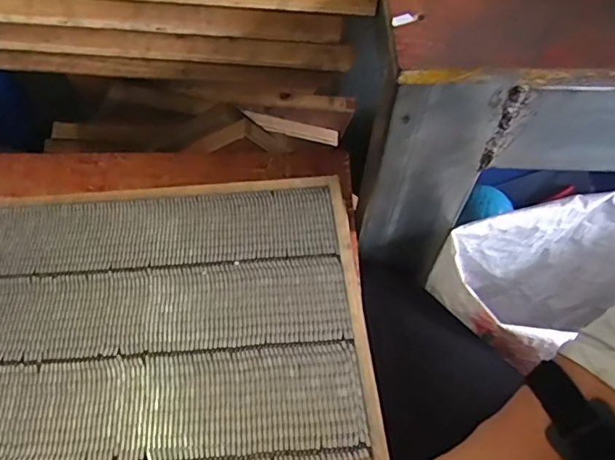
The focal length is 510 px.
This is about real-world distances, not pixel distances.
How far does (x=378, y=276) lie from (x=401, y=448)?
192 millimetres

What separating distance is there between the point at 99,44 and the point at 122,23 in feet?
0.16

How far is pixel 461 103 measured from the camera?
43.0cm

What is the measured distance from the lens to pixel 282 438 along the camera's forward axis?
0.41m

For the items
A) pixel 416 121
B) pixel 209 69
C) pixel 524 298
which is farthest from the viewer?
pixel 524 298

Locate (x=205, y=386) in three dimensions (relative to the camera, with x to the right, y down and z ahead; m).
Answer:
(-0.087, 0.132, 0.426)

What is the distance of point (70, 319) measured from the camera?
0.46 metres

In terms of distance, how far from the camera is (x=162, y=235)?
512 mm

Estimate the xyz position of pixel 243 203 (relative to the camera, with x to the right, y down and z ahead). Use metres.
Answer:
(-0.069, -0.029, 0.536)

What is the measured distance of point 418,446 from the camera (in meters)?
0.58

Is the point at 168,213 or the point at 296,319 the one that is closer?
the point at 296,319

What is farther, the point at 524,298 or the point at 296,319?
the point at 524,298

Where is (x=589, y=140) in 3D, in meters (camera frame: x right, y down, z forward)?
(0.246, -0.079, 0.473)

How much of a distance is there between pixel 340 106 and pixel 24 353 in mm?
608

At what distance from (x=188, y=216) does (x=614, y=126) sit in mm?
397

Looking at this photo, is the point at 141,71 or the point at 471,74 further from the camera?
the point at 141,71

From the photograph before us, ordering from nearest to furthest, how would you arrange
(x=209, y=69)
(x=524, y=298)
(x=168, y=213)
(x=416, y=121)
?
1. (x=416, y=121)
2. (x=168, y=213)
3. (x=209, y=69)
4. (x=524, y=298)

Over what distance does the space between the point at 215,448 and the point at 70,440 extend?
118 millimetres

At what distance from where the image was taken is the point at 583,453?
288mm

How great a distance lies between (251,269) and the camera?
491 mm

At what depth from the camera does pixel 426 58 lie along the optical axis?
41.5cm

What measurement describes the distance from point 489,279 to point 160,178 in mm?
472

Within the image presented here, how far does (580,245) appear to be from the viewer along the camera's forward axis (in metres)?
0.70
